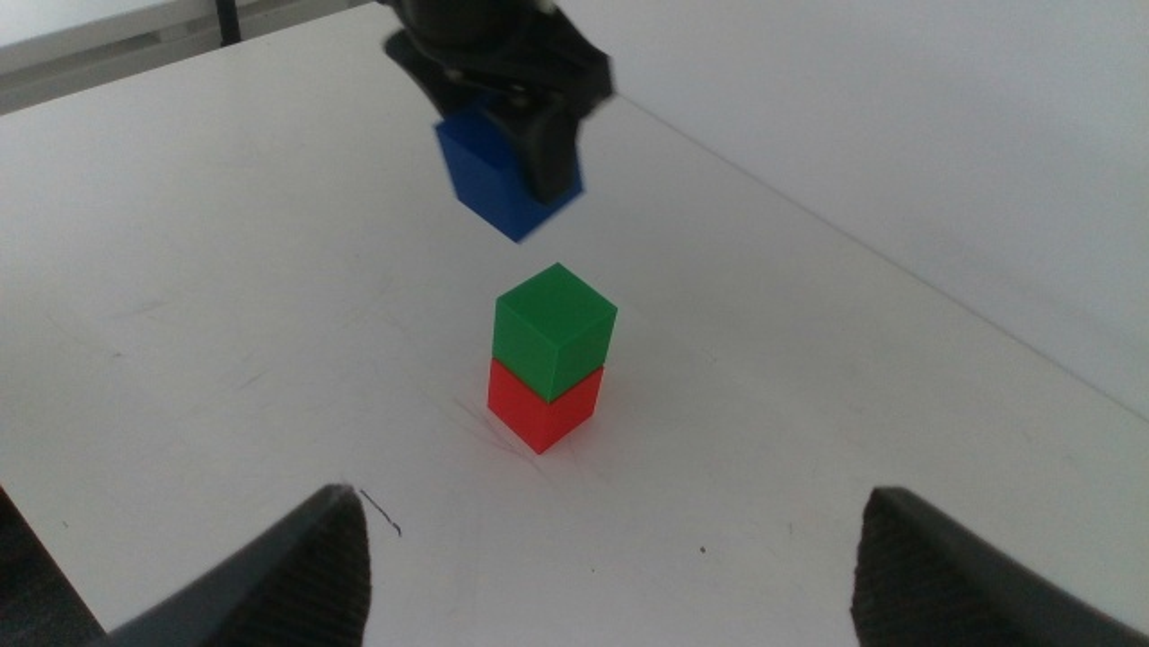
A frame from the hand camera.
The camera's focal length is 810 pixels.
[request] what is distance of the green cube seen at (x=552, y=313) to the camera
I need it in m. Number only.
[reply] 0.452
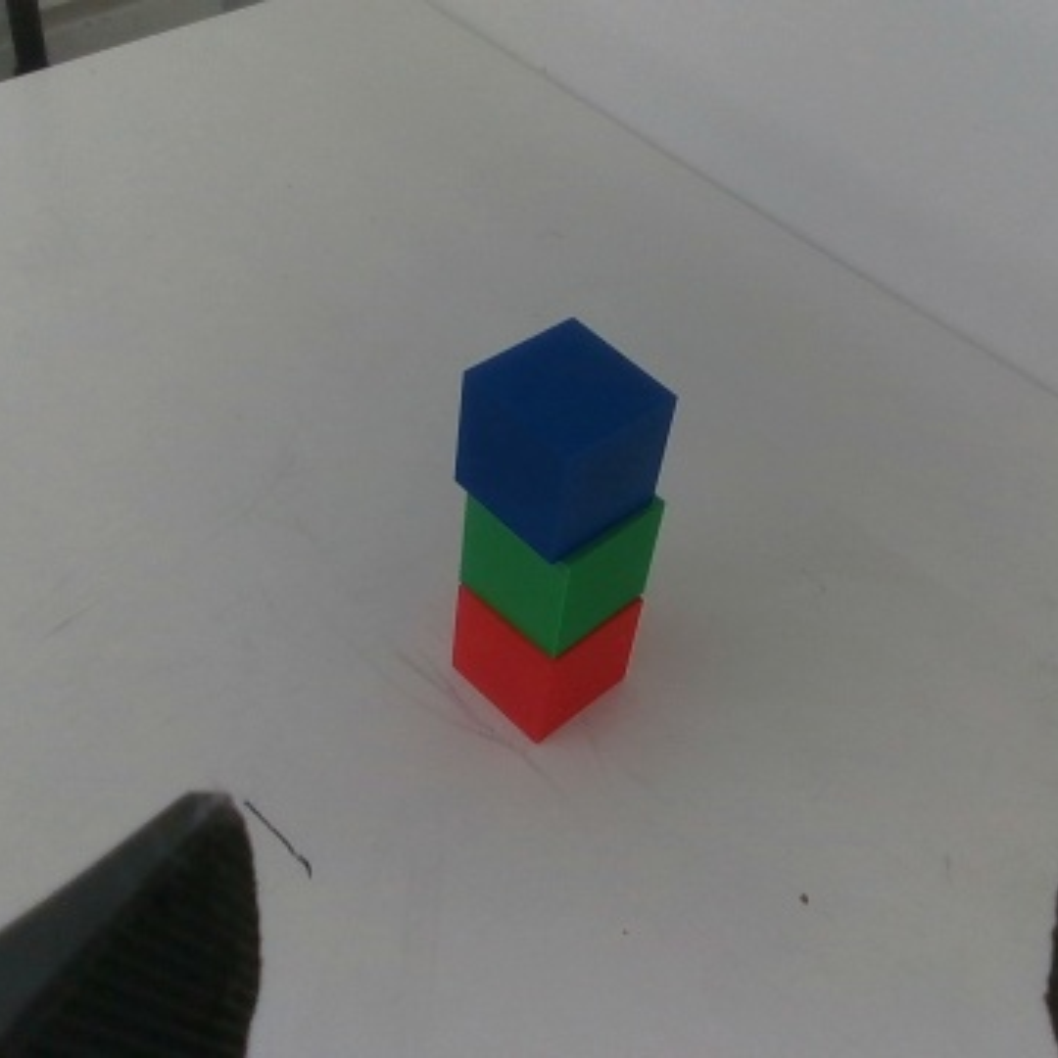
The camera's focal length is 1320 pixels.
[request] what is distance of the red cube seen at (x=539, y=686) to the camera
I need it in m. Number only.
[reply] 0.488
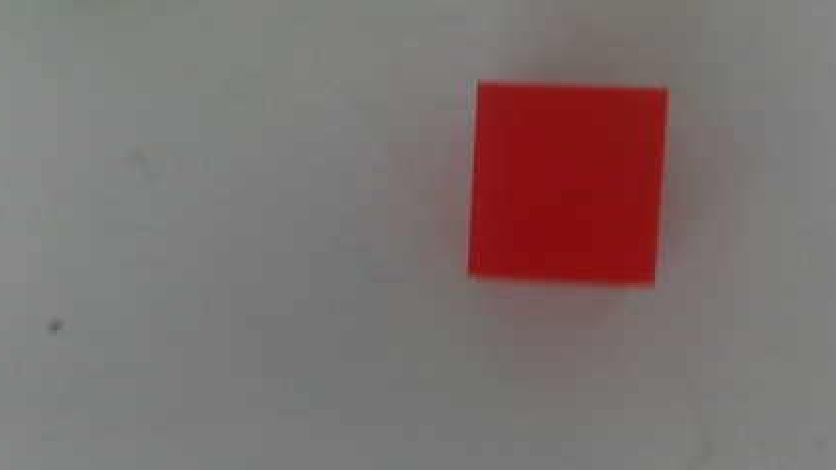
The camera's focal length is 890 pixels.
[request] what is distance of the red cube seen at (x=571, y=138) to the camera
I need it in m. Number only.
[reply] 0.227
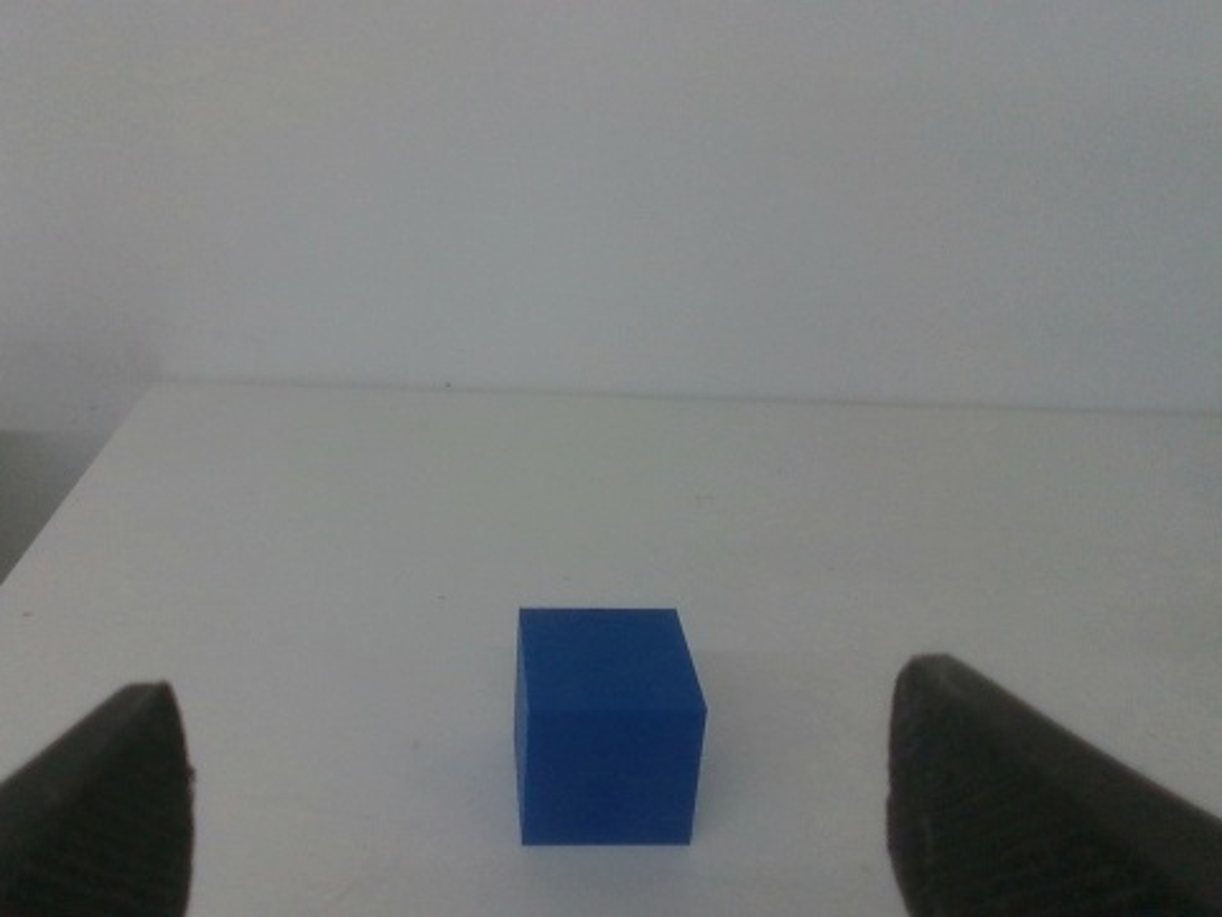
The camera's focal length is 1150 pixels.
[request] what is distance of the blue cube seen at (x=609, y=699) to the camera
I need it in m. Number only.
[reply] 0.322
